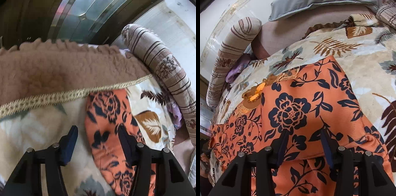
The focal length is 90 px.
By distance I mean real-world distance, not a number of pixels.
Query: Please determine how far apart the spot at <304, 29> and the spot at <356, 154> are. Round it. Tell me briefly.
Result: Approximately 0.47 m.
Query: Guess how far the spot at <356, 154> is from the lens. Round it. Tell me briefly.
Result: Estimated at 0.06 m.
Query: Under 0.09 m from the camera, the spot at <346, 48>? Answer yes or no.
Result: No.
Query: From this vantage point, how far off is the orange floral garment near <302, 96>? Round it. Tell me briefly.
Result: Maybe 0.18 m.
Query: Between the orange floral garment near <302, 96> and the spot at <235, 66>, what's the distance? Round it. Answer in a sentence.
Result: It comes to 0.49 m.
Query: Measure the straight-line distance from the spot at <329, 89> to the spot at <309, 68>. Round it. Answer in a sentence.
Result: I'd say 0.08 m.
